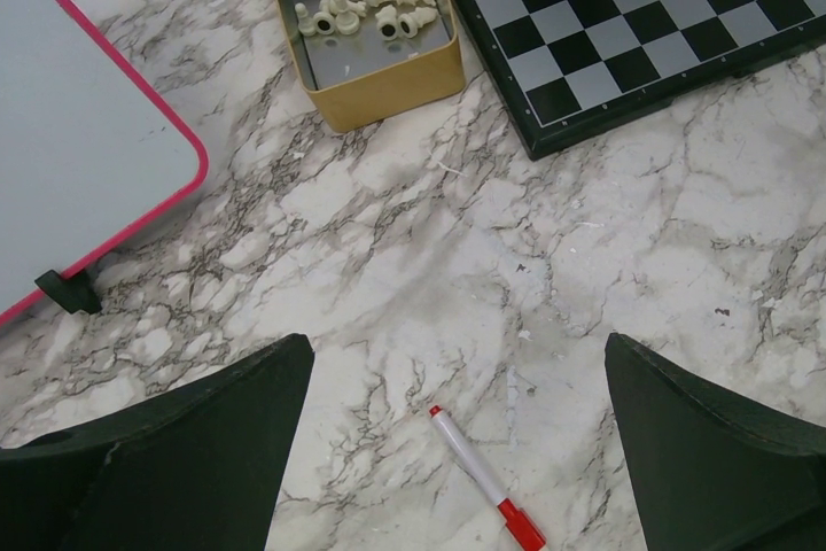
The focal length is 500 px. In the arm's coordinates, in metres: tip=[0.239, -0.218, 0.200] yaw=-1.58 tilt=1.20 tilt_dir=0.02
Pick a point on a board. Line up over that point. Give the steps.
Board: pixel (592, 62)
Going straight down, the gripper lands at: (493, 400)
Error right in the picture ≈ 0.079 m
Error up in the picture ≈ 0.241 m
Picture right, in the arm's axes = (cos(yaw), sin(yaw)) = (cos(-1.58), sin(-1.58)) = (-0.009, -1.000)
Picture up, in the arm's axes = (-sin(yaw), cos(yaw)) = (1.000, -0.009)
Move = error right · picture right + error up · picture up = 0.079 · (-0.009, -1.000) + 0.241 · (1.000, -0.009) = (0.240, -0.081) m
Target = tip + move = (0.239, -0.218) + (0.240, -0.081) = (0.479, -0.299) m
Distance to move = √(0.240² + (-0.081)²) = 0.253 m
Lined up before moving (within 0.02 m)? 0.253 ≥ 0.02, so no
